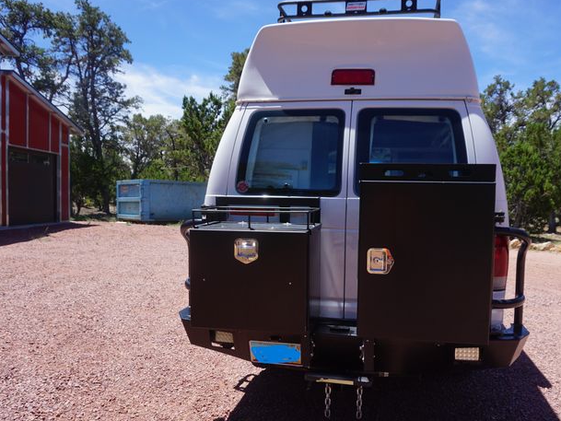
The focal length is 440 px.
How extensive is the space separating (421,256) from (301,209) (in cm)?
79

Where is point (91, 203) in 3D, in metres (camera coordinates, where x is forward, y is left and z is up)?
(31.99, 13.41, 0.50)

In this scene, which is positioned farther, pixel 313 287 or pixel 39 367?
pixel 39 367

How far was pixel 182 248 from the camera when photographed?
42.7 feet

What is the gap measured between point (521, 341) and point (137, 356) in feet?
11.9

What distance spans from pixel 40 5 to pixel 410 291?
40.7 metres

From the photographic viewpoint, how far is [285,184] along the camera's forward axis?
3.30m

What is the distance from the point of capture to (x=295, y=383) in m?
3.90

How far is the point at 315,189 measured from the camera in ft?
10.4

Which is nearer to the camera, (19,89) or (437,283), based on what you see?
(437,283)

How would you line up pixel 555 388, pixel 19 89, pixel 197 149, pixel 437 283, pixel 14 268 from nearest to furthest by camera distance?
pixel 437 283 < pixel 555 388 < pixel 14 268 < pixel 19 89 < pixel 197 149

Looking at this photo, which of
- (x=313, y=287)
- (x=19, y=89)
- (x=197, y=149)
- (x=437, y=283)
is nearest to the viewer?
(x=437, y=283)

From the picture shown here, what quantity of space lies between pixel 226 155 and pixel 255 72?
2.36 ft

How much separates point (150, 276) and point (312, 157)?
20.3 ft

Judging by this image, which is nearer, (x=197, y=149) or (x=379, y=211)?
(x=379, y=211)

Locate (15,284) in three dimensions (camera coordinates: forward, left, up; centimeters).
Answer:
(757, 444, -124)

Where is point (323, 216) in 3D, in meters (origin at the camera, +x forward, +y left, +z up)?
(2.96, -0.30, -0.04)

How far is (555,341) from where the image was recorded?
5061mm

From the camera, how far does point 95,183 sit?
91.8 ft

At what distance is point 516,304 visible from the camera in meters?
2.56

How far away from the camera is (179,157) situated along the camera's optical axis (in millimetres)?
26964

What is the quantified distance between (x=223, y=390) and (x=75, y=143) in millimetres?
30768

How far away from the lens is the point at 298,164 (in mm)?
3370
